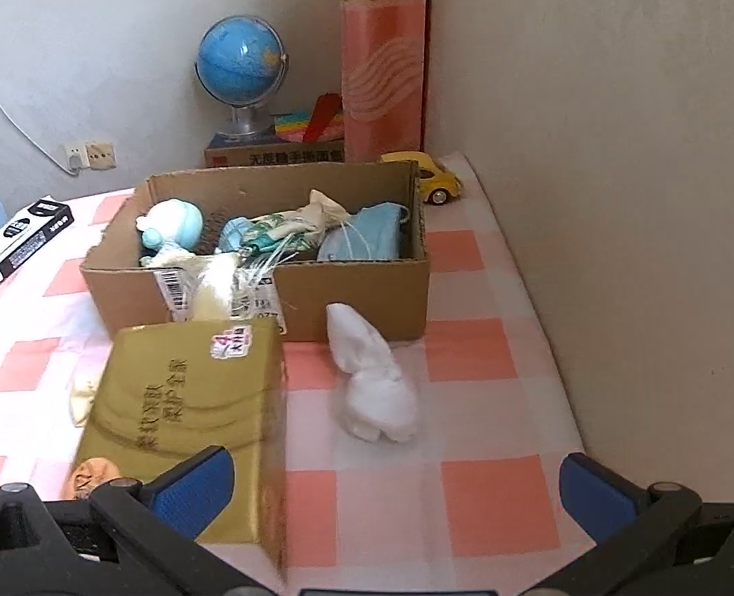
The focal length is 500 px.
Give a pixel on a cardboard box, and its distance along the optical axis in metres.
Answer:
(348, 293), 0.302 metres

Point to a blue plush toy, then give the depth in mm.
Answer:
[171,228], 373 mm

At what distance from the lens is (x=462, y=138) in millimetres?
595

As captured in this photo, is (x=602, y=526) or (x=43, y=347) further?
(x=43, y=347)

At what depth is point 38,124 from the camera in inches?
47.50

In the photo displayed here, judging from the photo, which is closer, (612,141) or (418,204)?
(612,141)

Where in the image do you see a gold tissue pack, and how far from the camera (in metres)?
(185, 388), 0.227 metres

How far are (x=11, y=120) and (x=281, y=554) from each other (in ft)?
5.17

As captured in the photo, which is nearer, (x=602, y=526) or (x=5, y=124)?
(x=602, y=526)

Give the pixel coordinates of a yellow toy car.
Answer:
[433,181]

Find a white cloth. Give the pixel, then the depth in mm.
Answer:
[376,380], 253 mm

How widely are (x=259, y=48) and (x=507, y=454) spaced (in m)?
1.02

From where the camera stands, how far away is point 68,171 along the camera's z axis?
1319 millimetres

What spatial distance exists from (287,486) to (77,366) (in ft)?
0.63

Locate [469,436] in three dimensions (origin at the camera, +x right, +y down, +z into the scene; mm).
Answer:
(57, 77, 270)

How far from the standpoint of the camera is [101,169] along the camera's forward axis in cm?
132.7

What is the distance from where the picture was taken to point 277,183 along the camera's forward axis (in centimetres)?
40.0

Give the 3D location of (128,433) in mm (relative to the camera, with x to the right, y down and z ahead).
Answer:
(-109, 59, 205)

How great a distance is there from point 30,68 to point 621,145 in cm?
151.7

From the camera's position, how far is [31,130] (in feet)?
3.99

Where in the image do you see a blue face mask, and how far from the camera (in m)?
[372,235], 0.359 m

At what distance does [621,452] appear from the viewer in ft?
0.73

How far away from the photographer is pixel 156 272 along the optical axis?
0.29 metres
